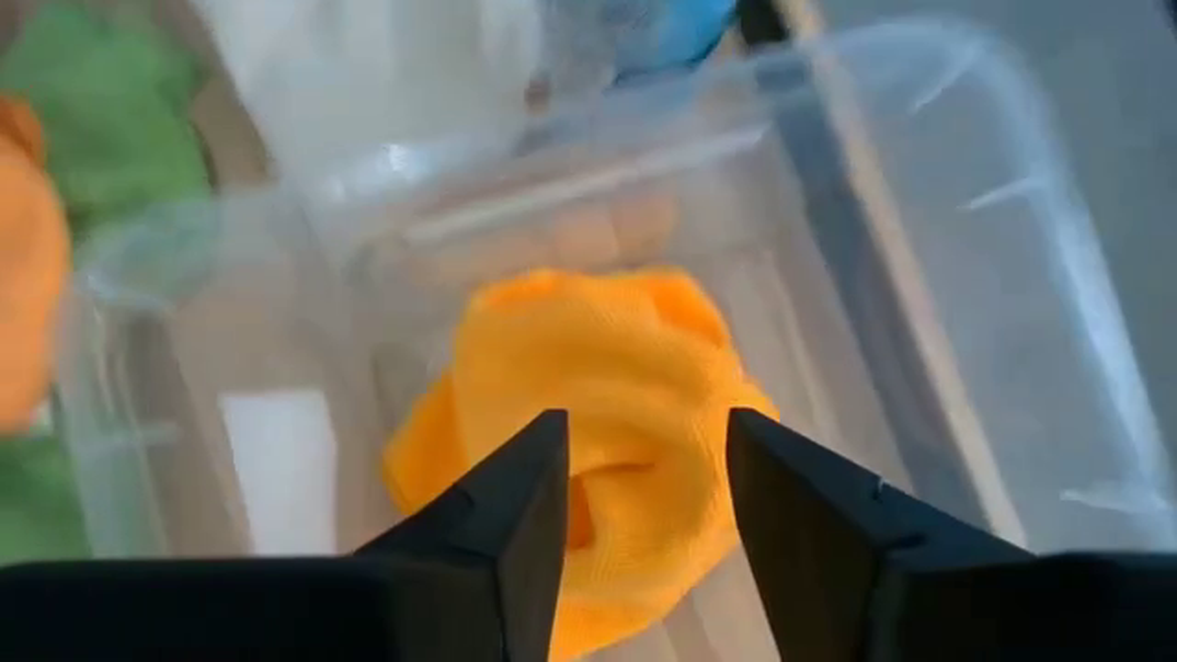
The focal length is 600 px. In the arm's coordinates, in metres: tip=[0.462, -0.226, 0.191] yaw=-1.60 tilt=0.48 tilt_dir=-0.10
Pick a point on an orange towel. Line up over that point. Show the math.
Orange towel: at (598, 414)
Spot straight below the gripper: (621, 422)
Error right in the picture ≈ -0.008 m
Error up in the picture ≈ 0.003 m
Picture right, in the arm's axes = (cos(yaw), sin(yaw)) = (cos(-1.60), sin(-1.60)) = (-0.029, -1.000)
Picture up, in the arm's axes = (-sin(yaw), cos(yaw)) = (1.000, -0.029)
Move = error right × picture right + error up × picture up = -0.008 × (-0.029, -1.000) + 0.003 × (1.000, -0.029) = (0.003, 0.008) m
Target = tip + move = (0.462, -0.226) + (0.003, 0.008) = (0.465, -0.218) m
Distance to move = √(0.003² + 0.008²) = 0.009 m
Lined up before moving (within 0.02 m)? 0.009 < 0.02, so yes
